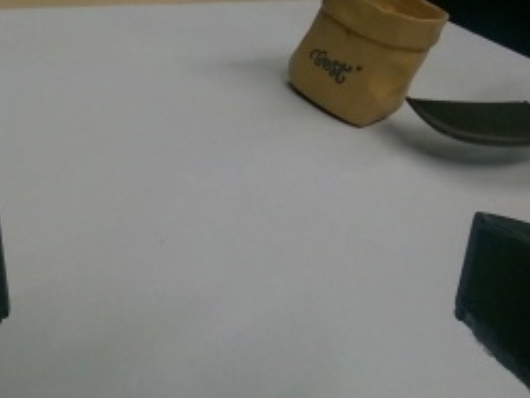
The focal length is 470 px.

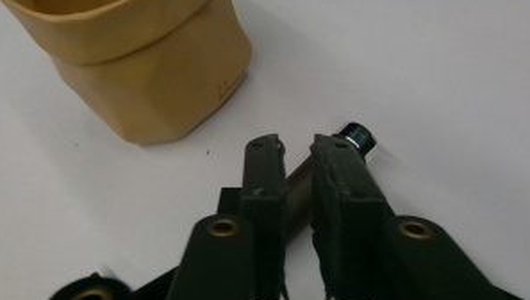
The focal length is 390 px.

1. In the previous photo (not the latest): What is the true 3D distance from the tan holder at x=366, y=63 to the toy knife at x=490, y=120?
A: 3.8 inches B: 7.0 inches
A
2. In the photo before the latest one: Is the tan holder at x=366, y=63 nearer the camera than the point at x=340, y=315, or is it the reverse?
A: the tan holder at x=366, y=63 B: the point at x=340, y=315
B
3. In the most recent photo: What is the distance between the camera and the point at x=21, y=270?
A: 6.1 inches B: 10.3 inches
A
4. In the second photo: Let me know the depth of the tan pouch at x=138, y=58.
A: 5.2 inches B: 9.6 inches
A
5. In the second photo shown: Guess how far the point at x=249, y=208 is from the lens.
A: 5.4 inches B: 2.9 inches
B
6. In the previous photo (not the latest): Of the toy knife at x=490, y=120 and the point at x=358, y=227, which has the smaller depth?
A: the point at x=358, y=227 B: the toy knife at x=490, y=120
A
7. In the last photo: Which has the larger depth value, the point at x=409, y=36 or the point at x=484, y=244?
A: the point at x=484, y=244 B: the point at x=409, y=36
B
